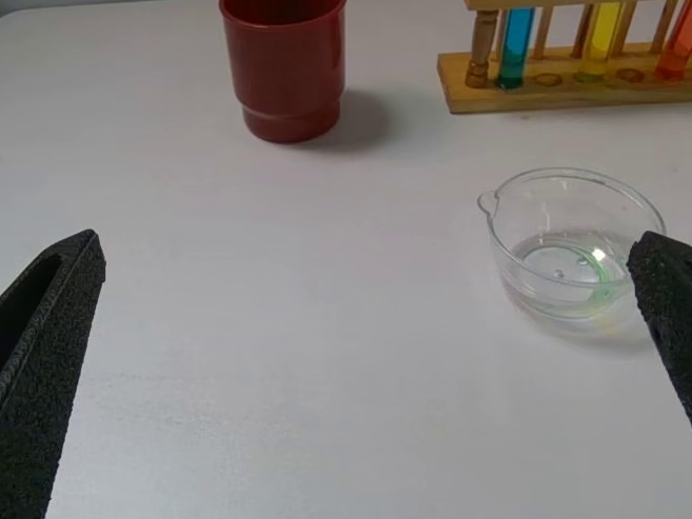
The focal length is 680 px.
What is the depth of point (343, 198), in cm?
43.0
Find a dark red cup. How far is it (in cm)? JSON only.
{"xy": [282, 5], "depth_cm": 47.1}
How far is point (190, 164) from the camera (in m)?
0.461
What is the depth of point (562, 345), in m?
0.345
